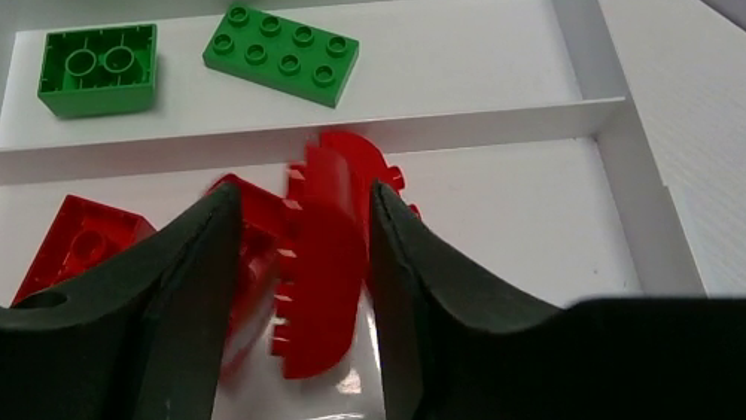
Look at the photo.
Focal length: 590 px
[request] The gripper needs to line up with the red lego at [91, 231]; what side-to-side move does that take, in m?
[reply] left: 0.080
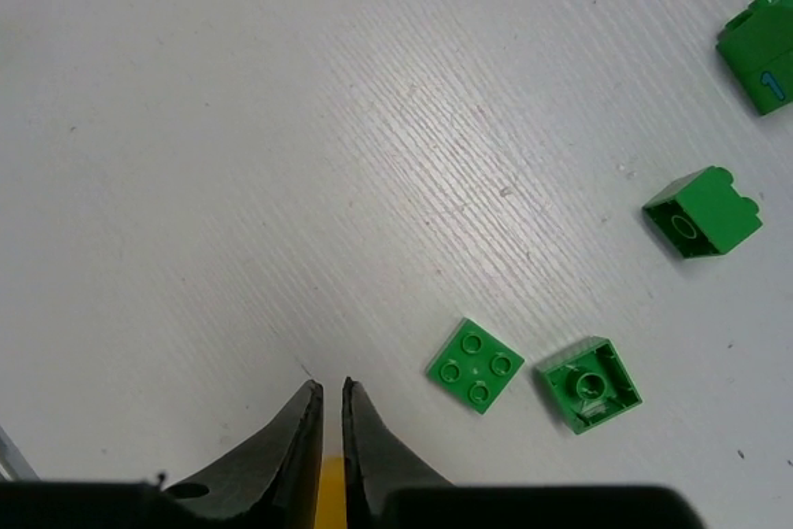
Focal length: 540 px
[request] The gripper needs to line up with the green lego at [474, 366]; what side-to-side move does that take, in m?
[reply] right: 0.059
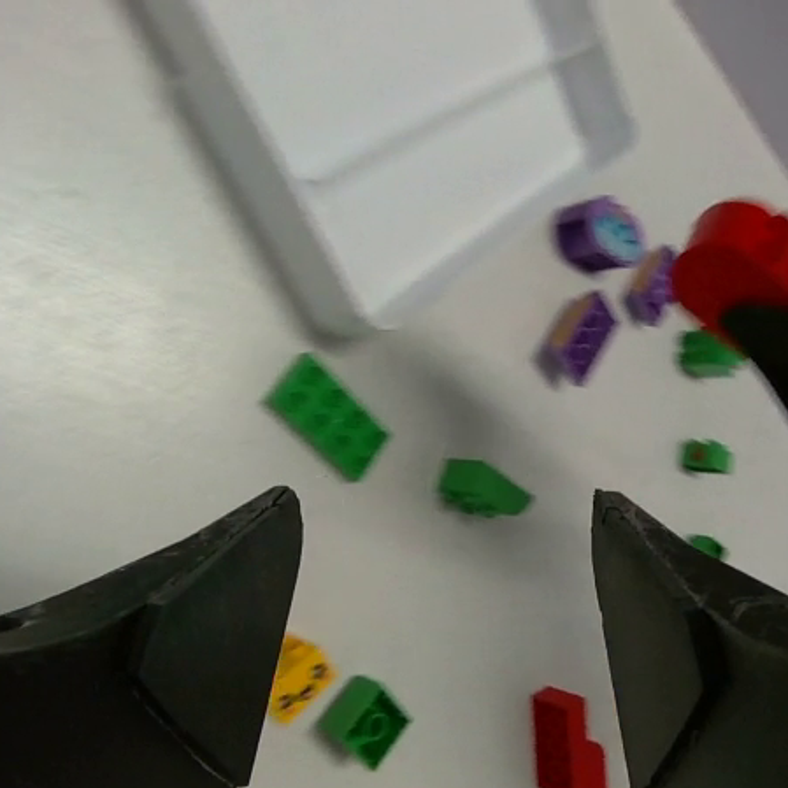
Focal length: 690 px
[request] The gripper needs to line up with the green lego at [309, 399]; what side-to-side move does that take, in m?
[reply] left: 0.072
